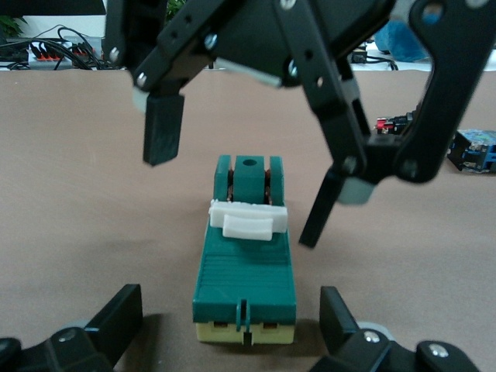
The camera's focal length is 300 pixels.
Tell me the width of the switch in the real world. Answer: About 4.2 cm
longest dimension the switch Answer: About 10.9 cm
Camera-to-switch range? Answer: About 13.9 cm
